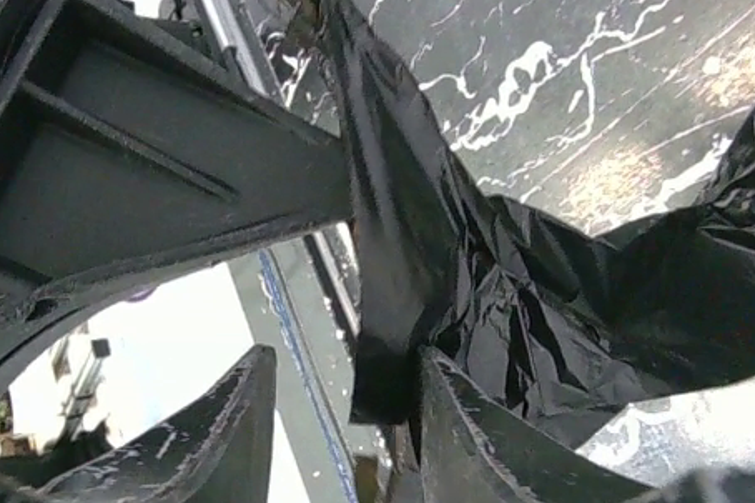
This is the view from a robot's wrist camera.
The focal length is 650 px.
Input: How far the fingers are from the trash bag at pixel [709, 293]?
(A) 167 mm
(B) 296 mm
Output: A
